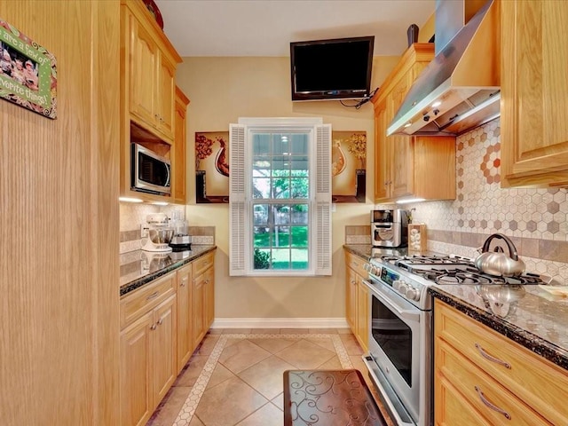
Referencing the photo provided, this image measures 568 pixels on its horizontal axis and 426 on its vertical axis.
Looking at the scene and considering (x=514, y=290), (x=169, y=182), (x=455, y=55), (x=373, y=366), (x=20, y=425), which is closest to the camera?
(x=20, y=425)

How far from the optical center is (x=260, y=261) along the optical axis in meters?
3.19

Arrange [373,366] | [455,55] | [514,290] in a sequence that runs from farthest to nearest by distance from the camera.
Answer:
[373,366], [455,55], [514,290]

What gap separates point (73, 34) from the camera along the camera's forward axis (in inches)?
28.5

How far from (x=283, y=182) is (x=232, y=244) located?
3.04 feet

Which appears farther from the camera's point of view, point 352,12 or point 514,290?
point 352,12

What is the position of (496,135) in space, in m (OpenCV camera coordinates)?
(1.36, -0.50, 1.73)

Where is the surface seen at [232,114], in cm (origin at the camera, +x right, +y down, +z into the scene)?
(-60, -115, 313)

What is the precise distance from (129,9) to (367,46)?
212 cm

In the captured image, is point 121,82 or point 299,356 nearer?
point 121,82

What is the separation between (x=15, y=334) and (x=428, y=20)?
3.46 metres

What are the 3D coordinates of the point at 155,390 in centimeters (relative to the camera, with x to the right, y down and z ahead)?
(-80, 111, 169)

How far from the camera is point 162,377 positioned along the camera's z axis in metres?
1.79

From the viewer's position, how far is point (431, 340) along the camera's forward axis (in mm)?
1305

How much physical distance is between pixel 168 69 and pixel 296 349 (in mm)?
2792

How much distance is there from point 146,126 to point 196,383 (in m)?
1.98

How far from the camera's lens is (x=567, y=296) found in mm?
1097

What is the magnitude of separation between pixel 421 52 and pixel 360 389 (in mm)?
2437

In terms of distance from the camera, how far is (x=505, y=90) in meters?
1.20

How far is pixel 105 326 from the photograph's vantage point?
2.80ft

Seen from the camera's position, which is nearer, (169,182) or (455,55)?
(455,55)

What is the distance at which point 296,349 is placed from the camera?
262 centimetres

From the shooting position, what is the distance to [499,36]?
1.40 m
